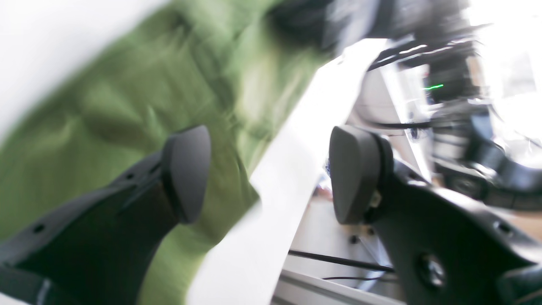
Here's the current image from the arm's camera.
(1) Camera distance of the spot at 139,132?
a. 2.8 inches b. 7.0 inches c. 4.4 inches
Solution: b
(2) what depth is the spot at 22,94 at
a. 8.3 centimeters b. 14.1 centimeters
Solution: b
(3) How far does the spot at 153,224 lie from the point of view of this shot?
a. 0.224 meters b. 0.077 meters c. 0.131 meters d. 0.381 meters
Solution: b
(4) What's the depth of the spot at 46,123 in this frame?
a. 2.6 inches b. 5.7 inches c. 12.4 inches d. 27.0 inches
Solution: b
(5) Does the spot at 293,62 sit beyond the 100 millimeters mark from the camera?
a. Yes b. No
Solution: a
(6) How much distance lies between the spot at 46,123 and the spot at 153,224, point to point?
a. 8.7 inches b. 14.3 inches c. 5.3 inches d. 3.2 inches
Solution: c
